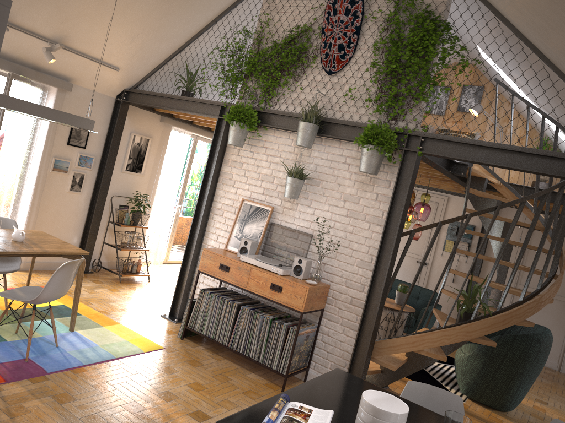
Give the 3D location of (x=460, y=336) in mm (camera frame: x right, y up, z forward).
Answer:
(1546, -1271, 4247)

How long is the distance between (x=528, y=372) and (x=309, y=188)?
2959mm

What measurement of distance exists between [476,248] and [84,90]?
6605mm

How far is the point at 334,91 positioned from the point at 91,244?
3.86 metres

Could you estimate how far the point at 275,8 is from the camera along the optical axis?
5.44m

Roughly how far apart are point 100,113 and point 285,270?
11.6 feet

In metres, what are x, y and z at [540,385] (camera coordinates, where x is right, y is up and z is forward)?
(3.46, -2.62, 6.56)

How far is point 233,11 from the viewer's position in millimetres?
5846

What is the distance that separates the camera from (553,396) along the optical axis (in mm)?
6203

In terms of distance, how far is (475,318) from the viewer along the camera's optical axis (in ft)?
14.2

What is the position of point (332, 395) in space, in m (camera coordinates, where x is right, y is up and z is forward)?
(0.22, -0.91, 2.17)

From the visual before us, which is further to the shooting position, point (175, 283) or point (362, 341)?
point (175, 283)

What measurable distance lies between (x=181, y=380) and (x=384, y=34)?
364cm

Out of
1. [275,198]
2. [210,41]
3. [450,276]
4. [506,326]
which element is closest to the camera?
[506,326]

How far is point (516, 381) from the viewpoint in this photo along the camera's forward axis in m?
5.06

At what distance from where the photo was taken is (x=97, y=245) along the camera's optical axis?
6.82 meters

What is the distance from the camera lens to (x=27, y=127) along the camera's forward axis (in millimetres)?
5597

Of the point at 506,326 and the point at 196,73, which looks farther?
the point at 196,73

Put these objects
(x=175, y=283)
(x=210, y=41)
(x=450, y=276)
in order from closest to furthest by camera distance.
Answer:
1. (x=210, y=41)
2. (x=175, y=283)
3. (x=450, y=276)

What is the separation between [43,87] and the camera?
18.6 ft

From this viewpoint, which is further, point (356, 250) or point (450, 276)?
point (450, 276)

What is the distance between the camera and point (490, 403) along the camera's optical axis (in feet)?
17.0

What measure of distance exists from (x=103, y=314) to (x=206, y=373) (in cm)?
146
